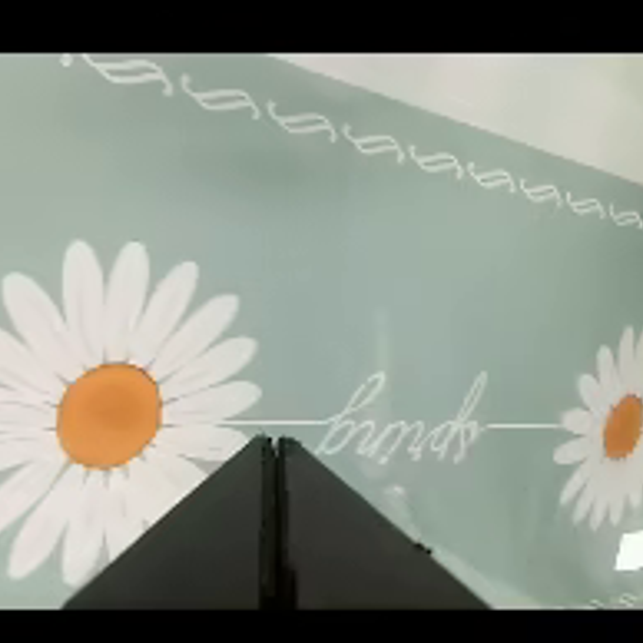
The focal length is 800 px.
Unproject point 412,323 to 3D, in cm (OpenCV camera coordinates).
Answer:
(3.9, 0.1, 34.0)

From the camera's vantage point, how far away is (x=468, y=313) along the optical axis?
360 millimetres

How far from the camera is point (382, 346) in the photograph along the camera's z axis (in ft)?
1.089

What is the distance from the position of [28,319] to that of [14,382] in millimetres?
20

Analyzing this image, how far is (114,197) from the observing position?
0.830 feet

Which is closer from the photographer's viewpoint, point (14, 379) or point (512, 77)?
point (14, 379)

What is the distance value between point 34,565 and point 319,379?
0.125m

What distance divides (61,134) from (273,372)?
115 millimetres

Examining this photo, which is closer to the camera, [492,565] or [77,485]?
[77,485]

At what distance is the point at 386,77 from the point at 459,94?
39 millimetres

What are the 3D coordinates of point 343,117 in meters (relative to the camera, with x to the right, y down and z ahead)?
(0.008, -0.076, 0.301)

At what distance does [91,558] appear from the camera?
0.271m

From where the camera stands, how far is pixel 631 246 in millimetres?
422

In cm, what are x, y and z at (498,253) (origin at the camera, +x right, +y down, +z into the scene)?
(8.0, -3.1, 36.4)

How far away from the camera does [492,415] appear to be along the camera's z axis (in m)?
0.381

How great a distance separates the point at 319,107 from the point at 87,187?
0.093 m

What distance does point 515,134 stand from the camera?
35.6cm

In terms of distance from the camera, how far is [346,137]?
0.303m

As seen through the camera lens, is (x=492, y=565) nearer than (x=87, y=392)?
No

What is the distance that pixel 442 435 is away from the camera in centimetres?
36.4

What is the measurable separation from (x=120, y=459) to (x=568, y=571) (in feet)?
0.929
